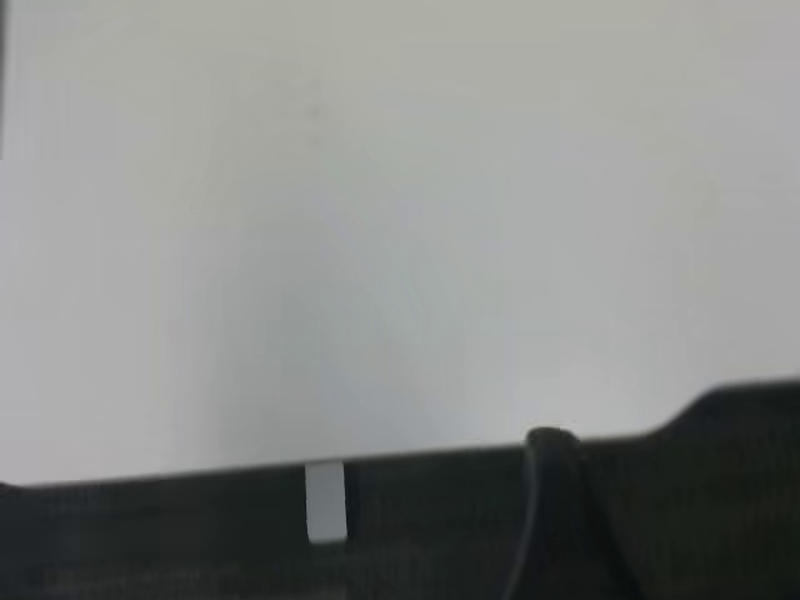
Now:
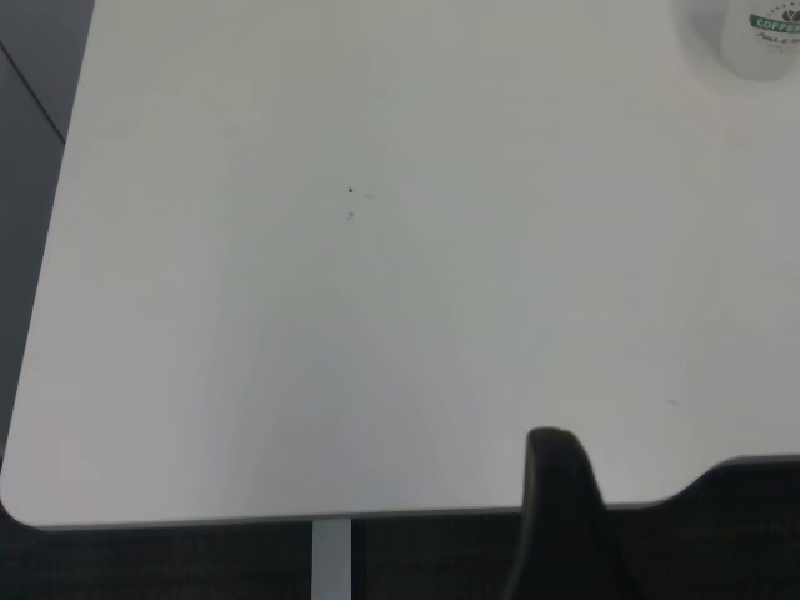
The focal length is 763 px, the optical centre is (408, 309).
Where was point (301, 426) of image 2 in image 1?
[275, 366]
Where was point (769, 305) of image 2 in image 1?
[749, 213]
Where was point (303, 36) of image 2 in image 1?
out of view
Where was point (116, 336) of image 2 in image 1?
[72, 282]
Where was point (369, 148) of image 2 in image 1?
[325, 61]
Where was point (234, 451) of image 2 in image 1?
[207, 396]
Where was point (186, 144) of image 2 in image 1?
[126, 66]
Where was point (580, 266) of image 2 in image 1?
[555, 182]
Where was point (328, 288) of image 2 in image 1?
[291, 219]
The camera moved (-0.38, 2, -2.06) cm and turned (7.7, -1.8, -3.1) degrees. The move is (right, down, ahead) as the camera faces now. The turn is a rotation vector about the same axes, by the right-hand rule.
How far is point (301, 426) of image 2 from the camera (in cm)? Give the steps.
Match in image 1: (275, 366)
Lens distortion: small
Without the rotation = (275, 366) rotated by (-7.7, 1.8, 3.1) degrees = (292, 463)
Shift in y = 463 - 426 = 37 px
Pixels from centre = 463 - 309 = 154 px
Depth = (focal length × move down - pixels from centre × move ahead) / shift = (763 × 2 - 154 × (-2.06)) / 37 = (1526 - (-317.24)) / 37 = 1843.24 / 37 = 49.8 cm
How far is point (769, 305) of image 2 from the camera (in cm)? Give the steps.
Match in image 1: (749, 213)
Lens distortion: small
Without the rotation = (749, 213) rotated by (-7.7, 1.8, 3.1) degrees = (778, 335)
Shift in y = 335 - 305 = 30 px
Pixels from centre = 335 - 309 = 26 px
Depth = (focal length × move down - pixels from centre × move ahead) / shift = (763 × 2 - 26 × (-2.06)) / 30 = (1526 - (-53.56)) / 30 = 1579.56 / 30 = 52.7 cm
